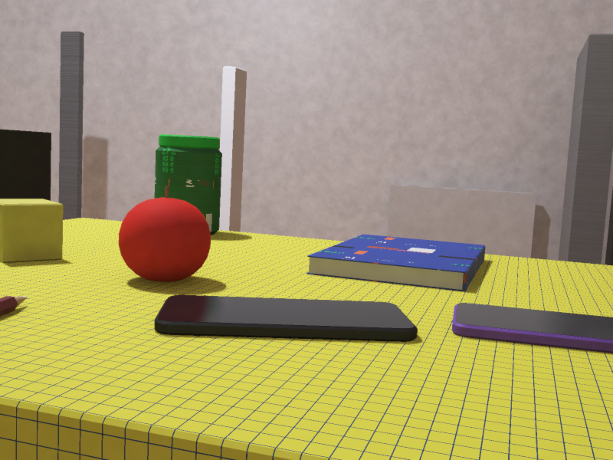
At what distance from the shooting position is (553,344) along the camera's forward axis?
1.373 ft

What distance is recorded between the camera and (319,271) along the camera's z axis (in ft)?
2.053

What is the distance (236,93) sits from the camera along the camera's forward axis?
2159 millimetres

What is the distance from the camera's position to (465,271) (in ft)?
1.914

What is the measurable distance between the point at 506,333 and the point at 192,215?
25.5 cm

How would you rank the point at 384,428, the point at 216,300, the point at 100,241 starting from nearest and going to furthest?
the point at 384,428 < the point at 216,300 < the point at 100,241

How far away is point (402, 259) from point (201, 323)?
27.7 centimetres

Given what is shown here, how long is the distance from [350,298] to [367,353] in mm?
147

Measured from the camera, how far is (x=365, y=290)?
0.564 meters

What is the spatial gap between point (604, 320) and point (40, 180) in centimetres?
80.8

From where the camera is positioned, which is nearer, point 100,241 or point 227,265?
point 227,265

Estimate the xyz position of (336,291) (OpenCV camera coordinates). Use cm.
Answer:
(2.4, 5.0, 55.5)

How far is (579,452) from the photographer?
0.267 meters

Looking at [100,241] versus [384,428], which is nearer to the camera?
[384,428]

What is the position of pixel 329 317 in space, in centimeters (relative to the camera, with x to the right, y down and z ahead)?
(1.4, 5.5, 43.0)

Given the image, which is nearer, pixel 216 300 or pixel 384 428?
pixel 384 428

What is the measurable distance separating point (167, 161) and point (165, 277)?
32.6 centimetres

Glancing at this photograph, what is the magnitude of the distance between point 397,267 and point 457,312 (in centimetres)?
14.1

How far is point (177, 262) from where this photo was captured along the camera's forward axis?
53.1cm

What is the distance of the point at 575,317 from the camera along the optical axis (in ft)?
1.533

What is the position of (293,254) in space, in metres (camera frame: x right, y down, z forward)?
(-0.014, 0.027, 0.742)

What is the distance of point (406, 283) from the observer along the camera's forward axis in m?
0.601

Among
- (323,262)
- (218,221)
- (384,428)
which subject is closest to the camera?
(384,428)
